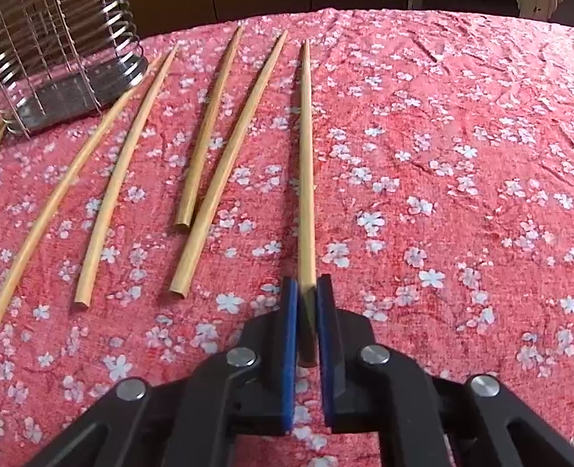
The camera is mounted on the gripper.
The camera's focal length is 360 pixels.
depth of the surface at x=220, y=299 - 5 inches
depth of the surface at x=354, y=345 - 3 inches
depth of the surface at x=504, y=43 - 11 inches
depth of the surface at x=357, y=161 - 7 inches
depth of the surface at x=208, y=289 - 5 inches
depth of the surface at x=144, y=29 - 46 inches
